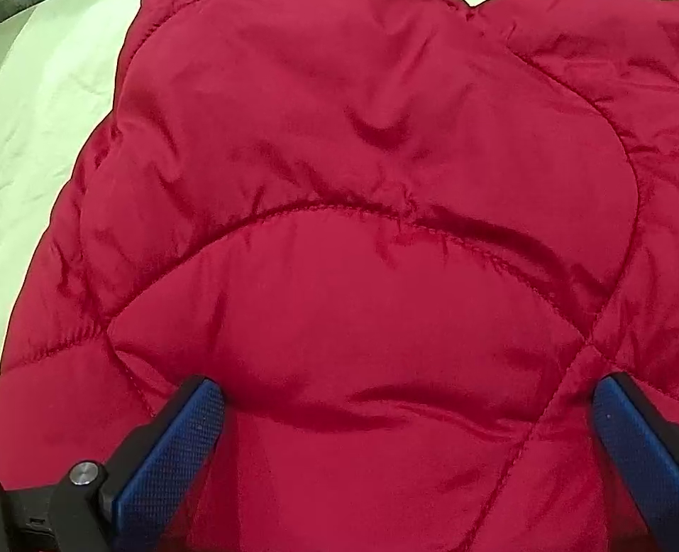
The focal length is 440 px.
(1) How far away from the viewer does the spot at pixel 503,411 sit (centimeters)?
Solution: 9.5 centimeters
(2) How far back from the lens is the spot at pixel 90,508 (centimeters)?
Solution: 6.1 centimeters
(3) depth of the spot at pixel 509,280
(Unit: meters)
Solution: 0.101 meters
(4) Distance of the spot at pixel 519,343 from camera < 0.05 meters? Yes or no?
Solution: no
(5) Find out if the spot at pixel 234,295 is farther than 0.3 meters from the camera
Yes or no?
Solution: no
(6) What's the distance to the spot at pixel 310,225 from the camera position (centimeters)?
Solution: 11.5 centimeters
